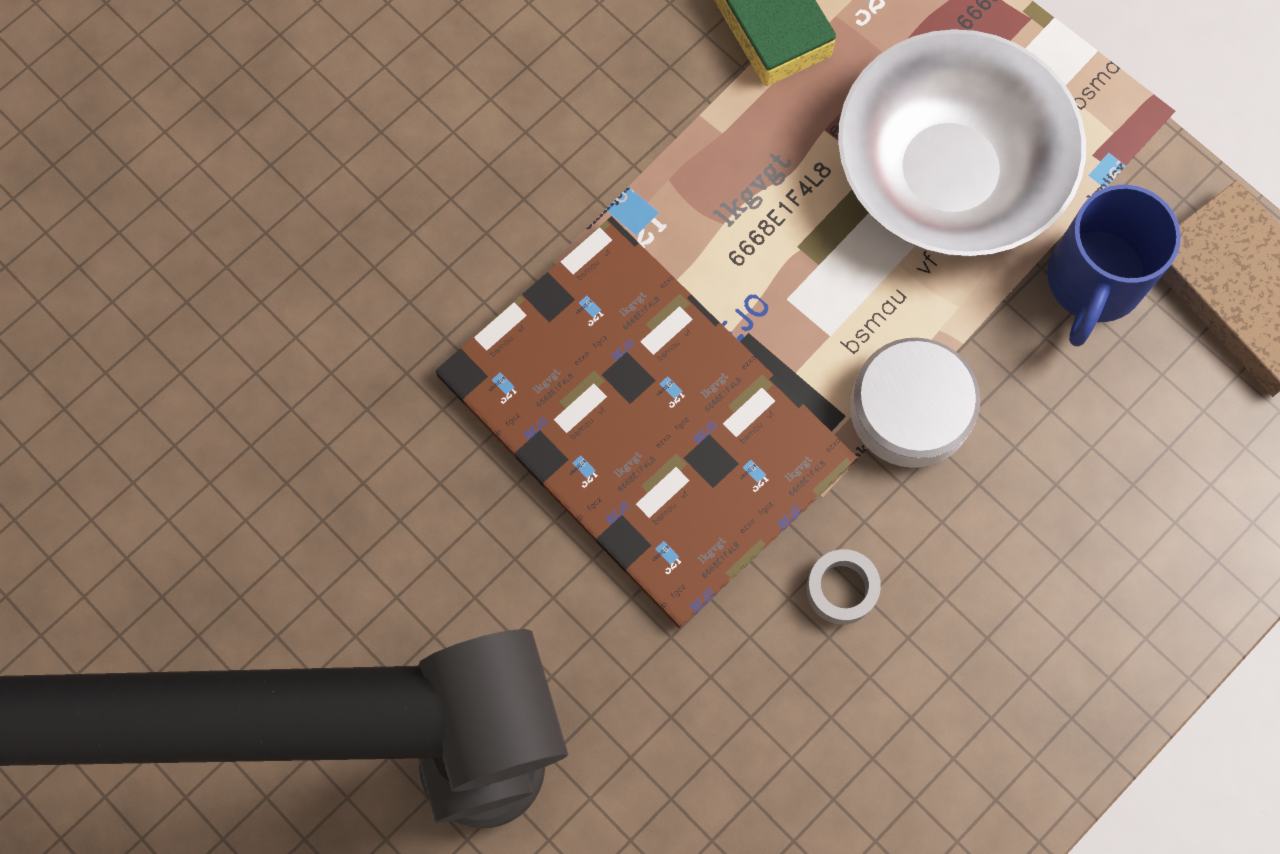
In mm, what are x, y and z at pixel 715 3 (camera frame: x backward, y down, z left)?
(-1229, -316, -56)

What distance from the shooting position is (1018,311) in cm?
116.1

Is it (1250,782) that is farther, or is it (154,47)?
(1250,782)

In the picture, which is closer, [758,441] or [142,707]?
[142,707]

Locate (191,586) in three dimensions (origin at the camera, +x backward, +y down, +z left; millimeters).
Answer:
(-1111, 108, 303)

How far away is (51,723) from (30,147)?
534 millimetres

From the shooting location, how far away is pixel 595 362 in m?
1.14

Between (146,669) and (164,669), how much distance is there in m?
0.01

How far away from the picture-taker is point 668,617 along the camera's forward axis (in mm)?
1102

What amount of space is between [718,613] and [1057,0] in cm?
134.4

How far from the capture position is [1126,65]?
83.64 inches

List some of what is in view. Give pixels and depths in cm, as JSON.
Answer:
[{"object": "mug", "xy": [1119, 247], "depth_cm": 117.0}]

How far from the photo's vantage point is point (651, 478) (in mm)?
1113

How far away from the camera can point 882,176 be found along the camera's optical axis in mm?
1180

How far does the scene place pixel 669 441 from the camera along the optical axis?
112.0 centimetres

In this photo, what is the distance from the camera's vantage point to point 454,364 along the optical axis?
1.14 meters

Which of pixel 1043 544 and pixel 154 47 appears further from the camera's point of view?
pixel 154 47

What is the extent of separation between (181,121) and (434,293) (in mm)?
233
